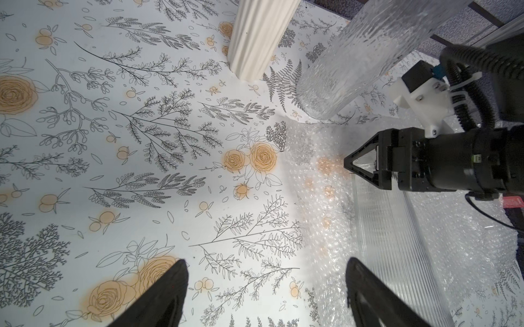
### Before grasping, in my camera's picture, do I need to go up or down to point straight at the white vase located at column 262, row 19? Answer in a sentence.
I'd say up.

### Ignoring left-right and up-down, how far ahead of the fingers along the gripper's axis is the white vase? Tell me briefly.
The white vase: 168 mm.

